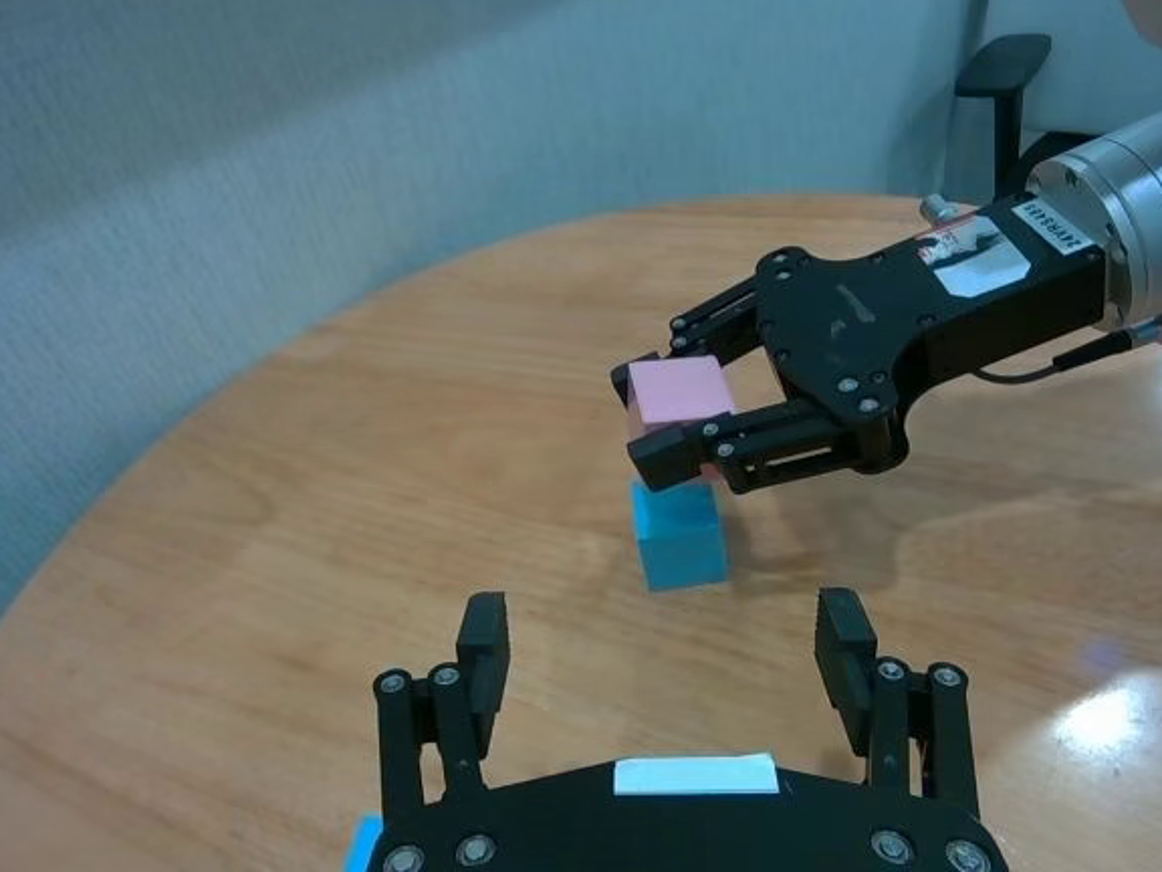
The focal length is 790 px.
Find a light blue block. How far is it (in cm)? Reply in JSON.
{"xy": [680, 531], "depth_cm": 27.5}
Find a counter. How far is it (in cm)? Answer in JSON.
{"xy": [339, 507], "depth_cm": 36.0}
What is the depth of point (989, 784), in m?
0.222
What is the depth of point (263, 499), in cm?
37.3
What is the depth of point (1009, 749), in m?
0.228
